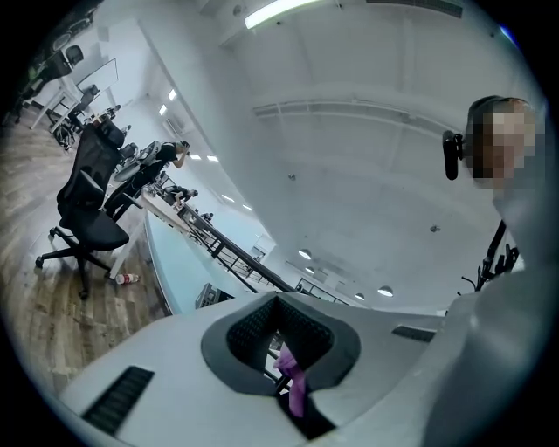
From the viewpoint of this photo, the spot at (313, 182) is 3.39 m away.
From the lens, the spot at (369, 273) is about 4.69 m away.
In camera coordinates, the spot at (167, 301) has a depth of 0.33 m.
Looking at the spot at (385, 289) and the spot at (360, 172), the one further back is the spot at (385, 289).
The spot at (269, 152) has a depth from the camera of 3.34 m.
